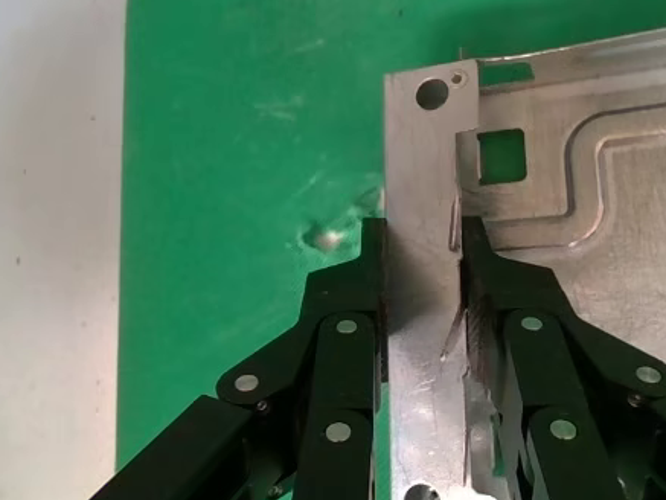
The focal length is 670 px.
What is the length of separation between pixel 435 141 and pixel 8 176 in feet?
1.25

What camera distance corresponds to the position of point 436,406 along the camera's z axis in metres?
0.15

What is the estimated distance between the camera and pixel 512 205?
176mm

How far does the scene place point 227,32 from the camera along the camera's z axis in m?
0.23

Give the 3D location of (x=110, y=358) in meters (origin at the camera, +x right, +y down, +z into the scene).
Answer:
(-0.124, 0.061, 0.384)

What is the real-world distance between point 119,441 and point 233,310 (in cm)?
5.8

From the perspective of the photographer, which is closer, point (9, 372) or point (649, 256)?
point (649, 256)

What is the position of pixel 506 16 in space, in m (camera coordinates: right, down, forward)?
(0.049, -0.066, 0.180)

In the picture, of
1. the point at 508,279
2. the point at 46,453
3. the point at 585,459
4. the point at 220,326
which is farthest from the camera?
the point at 46,453

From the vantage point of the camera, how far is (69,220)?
16.54 inches

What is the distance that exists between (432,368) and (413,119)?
0.201 ft

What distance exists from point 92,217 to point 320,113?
0.25 meters

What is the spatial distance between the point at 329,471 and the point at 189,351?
12.5cm

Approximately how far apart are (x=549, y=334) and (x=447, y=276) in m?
0.04

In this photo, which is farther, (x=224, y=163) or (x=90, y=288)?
(x=90, y=288)

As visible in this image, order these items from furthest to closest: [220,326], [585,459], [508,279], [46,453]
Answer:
[46,453] > [220,326] > [508,279] > [585,459]

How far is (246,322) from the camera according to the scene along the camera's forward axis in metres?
0.20

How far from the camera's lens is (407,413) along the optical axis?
0.494 feet

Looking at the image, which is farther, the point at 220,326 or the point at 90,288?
the point at 90,288

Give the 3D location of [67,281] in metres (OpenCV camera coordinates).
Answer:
(-0.159, 0.019, 0.411)

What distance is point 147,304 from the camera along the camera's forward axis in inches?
8.68

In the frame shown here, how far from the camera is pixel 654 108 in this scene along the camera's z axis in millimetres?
162

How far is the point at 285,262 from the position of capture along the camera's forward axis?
0.20 metres
